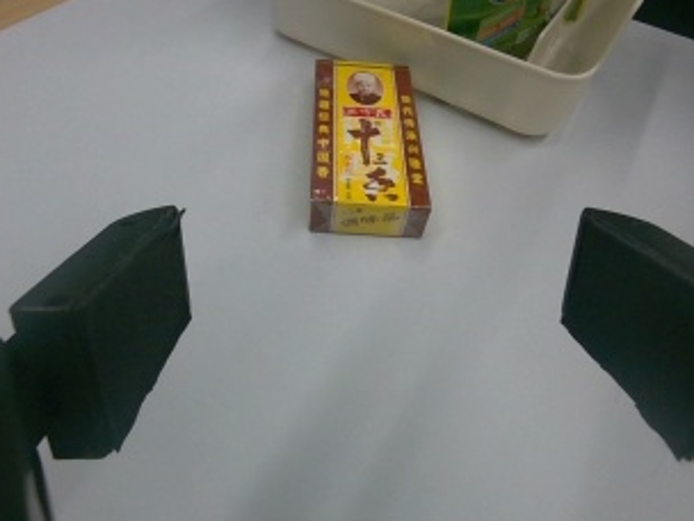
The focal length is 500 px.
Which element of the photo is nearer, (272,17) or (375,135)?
(375,135)

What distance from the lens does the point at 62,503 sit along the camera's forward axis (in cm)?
16.8

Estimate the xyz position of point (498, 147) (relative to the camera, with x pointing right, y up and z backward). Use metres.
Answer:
(0.095, 0.071, -0.309)

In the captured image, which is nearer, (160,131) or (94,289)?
(94,289)

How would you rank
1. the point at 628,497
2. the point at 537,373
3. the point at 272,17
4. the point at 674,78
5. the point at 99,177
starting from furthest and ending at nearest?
the point at 674,78 → the point at 272,17 → the point at 99,177 → the point at 537,373 → the point at 628,497

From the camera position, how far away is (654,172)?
1.019ft

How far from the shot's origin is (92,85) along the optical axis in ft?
1.00

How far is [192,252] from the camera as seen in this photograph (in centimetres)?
23.7

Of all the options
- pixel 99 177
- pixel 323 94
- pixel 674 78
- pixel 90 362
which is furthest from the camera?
pixel 674 78

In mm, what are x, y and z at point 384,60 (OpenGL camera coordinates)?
(24, 130, -322)

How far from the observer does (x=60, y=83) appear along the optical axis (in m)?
0.30

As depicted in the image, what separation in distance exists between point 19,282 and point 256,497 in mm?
142

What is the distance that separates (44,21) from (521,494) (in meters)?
0.41

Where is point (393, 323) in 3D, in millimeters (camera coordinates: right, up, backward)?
(21, -28, -226)

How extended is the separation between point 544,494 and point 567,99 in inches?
8.44

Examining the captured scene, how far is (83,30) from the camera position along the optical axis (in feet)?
1.11

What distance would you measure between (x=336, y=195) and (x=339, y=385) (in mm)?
89

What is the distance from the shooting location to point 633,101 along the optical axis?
0.36 meters

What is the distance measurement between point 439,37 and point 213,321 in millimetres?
205

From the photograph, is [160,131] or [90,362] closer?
[90,362]

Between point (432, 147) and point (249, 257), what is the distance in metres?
0.14

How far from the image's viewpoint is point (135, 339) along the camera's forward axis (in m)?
0.07

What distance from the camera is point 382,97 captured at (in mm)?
289
